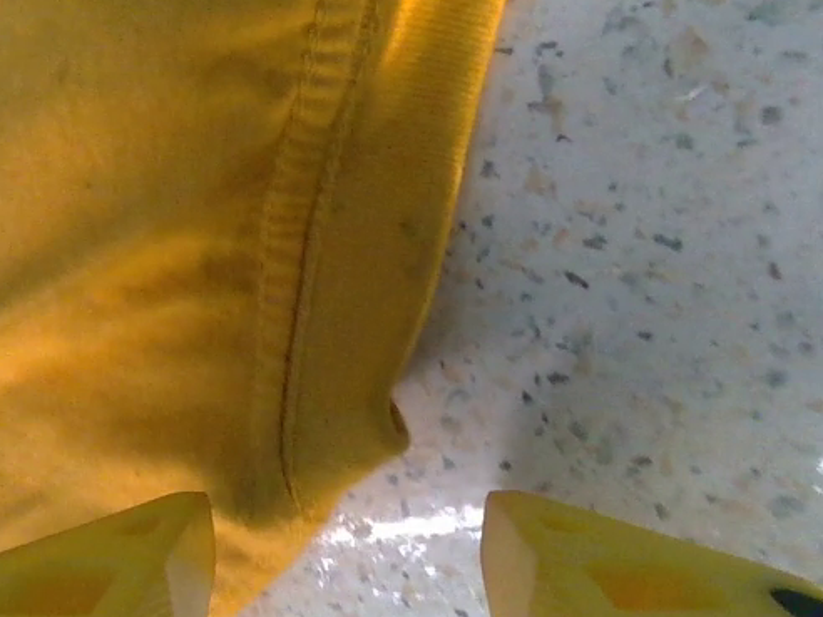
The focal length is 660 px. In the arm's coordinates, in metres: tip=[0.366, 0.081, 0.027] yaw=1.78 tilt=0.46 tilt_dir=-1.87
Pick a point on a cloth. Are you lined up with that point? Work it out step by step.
Cloth: at (136, 126)
Going straight down, the gripper lands at: (384, 472)
Gap right in the picture: about -0.034 m
Gap up in the picture: about 0.055 m
Picture right, in the arm's axes = (cos(yaw), sin(yaw)) = (cos(1.78), sin(1.78)) = (-0.208, 0.978)
Picture up, in the arm's axes = (-sin(yaw), cos(yaw)) = (-0.978, -0.208)
Move = gap right * picture right + gap up * picture up = -0.034 * (-0.208, 0.978) + 0.055 * (-0.978, -0.208) = (-0.047, -0.045) m
Goal = tip + move = (0.366, 0.081) + (-0.047, -0.045) = (0.319, 0.036) m
Distance to move = sqrt((-0.047)^2 + (-0.045)^2) = 0.065 m
Lined up (within 0.02 m)? 0.065 >= 0.02, so no
